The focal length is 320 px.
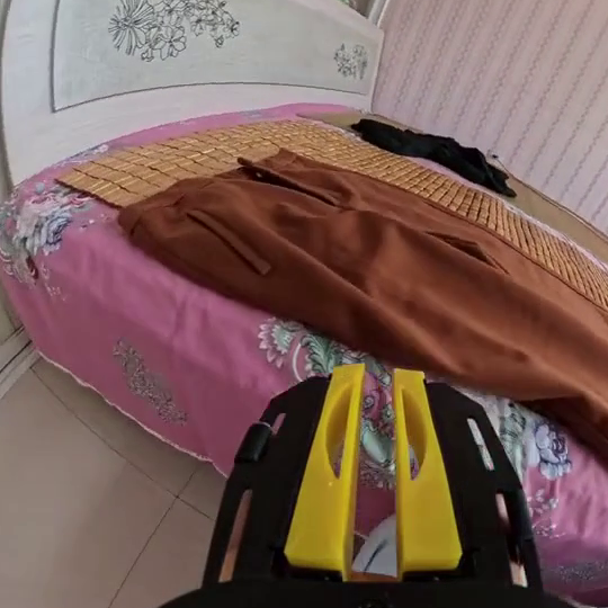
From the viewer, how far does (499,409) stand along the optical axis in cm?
22.8

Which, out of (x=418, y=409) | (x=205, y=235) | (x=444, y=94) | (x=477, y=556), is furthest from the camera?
(x=444, y=94)

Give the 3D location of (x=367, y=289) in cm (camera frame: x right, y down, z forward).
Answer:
(5.7, -1.3, 28.6)

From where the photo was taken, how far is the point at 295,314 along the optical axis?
0.902 ft

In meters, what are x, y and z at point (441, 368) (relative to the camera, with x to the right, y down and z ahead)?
(0.108, 0.050, 0.231)

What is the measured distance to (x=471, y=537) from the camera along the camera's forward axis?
4.9 centimetres

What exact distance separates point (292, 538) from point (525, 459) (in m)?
0.252

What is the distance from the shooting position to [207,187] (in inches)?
15.37

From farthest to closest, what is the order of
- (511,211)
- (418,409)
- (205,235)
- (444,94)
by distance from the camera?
(444,94)
(511,211)
(205,235)
(418,409)

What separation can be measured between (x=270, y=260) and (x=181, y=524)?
56.5cm

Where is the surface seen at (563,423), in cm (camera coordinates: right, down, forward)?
(24.6, 10.9, 21.9)

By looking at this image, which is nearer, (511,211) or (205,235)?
(205,235)

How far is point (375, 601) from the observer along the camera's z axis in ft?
0.124

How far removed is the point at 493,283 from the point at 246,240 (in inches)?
10.53

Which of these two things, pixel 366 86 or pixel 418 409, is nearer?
pixel 418 409

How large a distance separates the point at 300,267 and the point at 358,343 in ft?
0.273

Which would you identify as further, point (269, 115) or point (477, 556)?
point (269, 115)

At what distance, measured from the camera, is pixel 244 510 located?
0.067m

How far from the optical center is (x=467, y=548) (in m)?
0.047

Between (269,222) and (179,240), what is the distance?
0.097 meters

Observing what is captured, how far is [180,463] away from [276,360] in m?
0.530

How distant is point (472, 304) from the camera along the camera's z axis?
306 mm

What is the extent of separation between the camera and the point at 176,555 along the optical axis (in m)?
0.475
